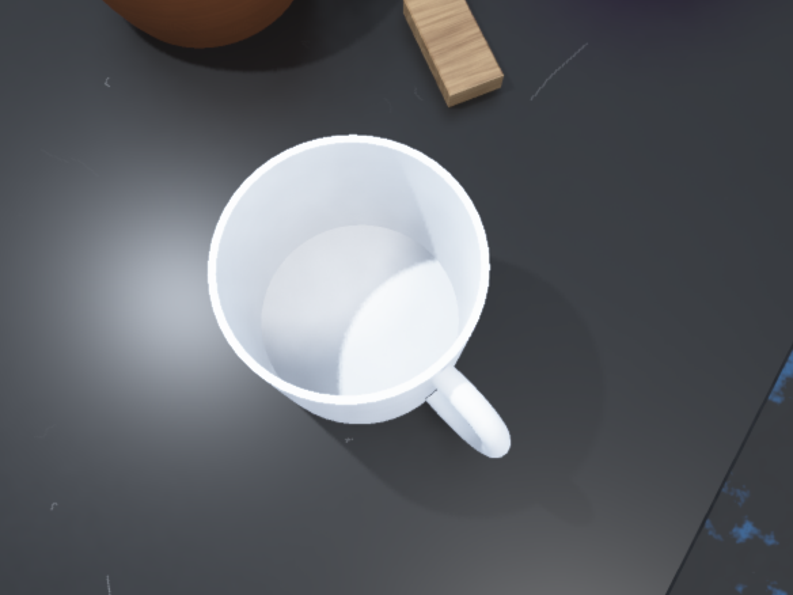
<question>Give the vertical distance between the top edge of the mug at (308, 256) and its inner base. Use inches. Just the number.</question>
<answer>3.2</answer>
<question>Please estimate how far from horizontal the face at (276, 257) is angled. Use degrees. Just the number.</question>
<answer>88</answer>
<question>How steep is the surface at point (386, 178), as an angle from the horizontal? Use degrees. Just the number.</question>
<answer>90</answer>
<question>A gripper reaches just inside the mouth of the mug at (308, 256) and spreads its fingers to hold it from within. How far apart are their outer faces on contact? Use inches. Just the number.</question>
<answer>3.6</answer>
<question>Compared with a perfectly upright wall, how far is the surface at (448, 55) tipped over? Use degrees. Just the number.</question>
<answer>90</answer>
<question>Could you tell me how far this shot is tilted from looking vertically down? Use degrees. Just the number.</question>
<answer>15</answer>
